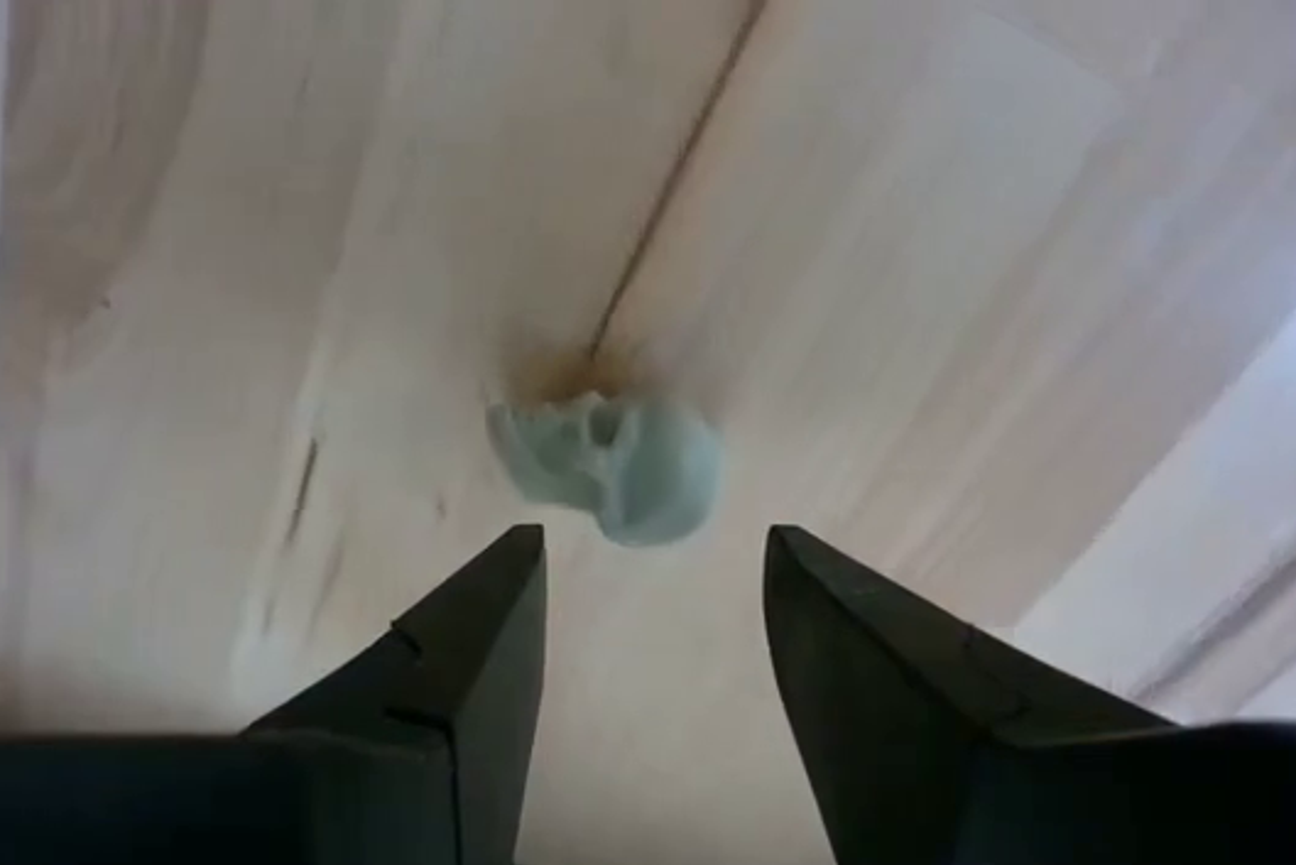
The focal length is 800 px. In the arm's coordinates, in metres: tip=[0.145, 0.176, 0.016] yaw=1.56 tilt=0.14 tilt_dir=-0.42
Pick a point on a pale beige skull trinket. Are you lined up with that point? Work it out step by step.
Pale beige skull trinket: at (608, 466)
Going straight down, the gripper lands at: (668, 532)
Error right in the image ≈ -0.009 m
Error up in the image ≈ 0.012 m
Image right, in the arm's axes = (cos(yaw), sin(yaw)) = (cos(1.56), sin(1.56)) = (0.011, 1.000)
Image up, in the arm's axes = (-sin(yaw), cos(yaw)) = (-1.000, 0.011)
Move = error right × image right + error up × image up = -0.009 × (0.011, 1.000) + 0.012 × (-1.000, 0.011) = (-0.012, -0.009) m
Goal = tip + move = (0.145, 0.176) + (-0.012, -0.009) = (0.133, 0.167) m
Length of the move = √((-0.012)² + (-0.009)²) = 0.015 m
Lined up (within 0.02 m)? 0.015 < 0.02, so yes
